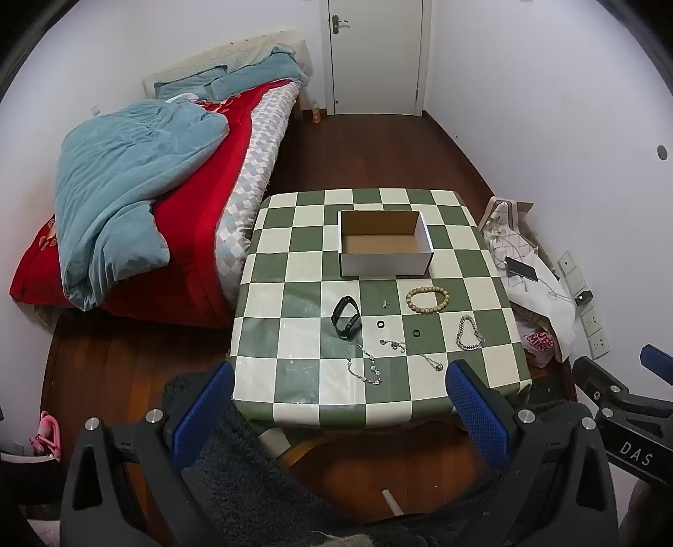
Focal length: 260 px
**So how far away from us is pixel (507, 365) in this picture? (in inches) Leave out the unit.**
15.5

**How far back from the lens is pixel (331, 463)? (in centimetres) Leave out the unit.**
65.7

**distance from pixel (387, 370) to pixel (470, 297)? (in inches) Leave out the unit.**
9.1

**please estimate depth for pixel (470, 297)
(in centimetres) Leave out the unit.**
47.8

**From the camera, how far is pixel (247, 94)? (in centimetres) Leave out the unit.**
126.6

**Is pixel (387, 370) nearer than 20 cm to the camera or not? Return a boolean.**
False

